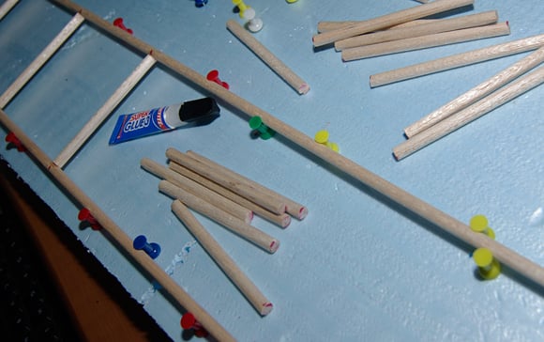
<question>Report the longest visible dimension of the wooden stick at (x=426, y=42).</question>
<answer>11.1 cm.</answer>
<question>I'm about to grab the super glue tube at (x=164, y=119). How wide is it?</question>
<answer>1.8 cm.</answer>
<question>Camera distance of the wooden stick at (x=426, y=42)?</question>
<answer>50.7 cm.</answer>
